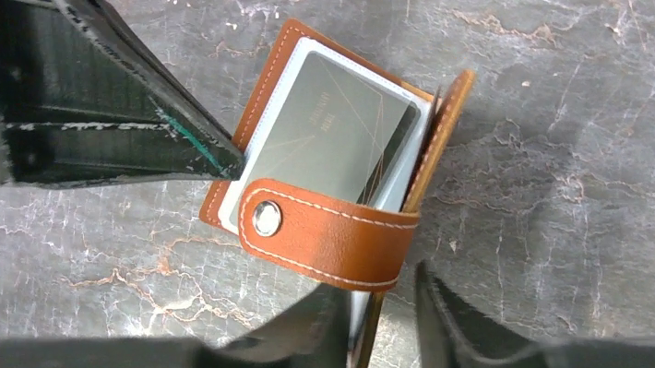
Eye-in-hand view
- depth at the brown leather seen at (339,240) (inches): 4
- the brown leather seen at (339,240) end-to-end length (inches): 2
